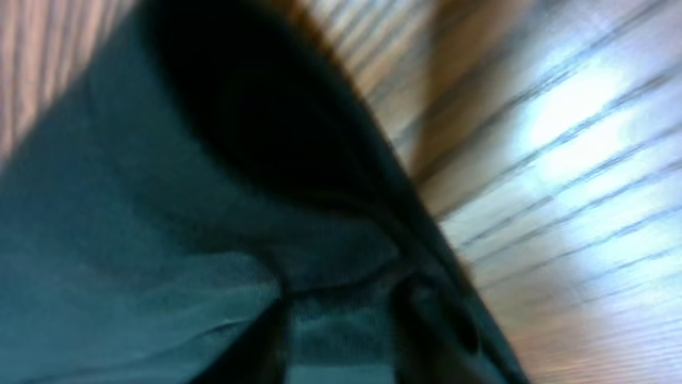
**Question:** For this image, determine the depth of the point at (178,201). Tell me briefly.
**Answer:** 8.4 cm or so.

**Question:** For this image, determine the depth of the point at (189,184). Tell me briefly.
**Answer:** 8.1 cm or so.

**Question:** For this image, determine the depth of the point at (174,150). Tell me briefly.
**Answer:** 7.6 cm or so.

**Question:** For this image, determine the depth of the point at (126,278). Tell me briefly.
**Answer:** 10.7 cm or so.

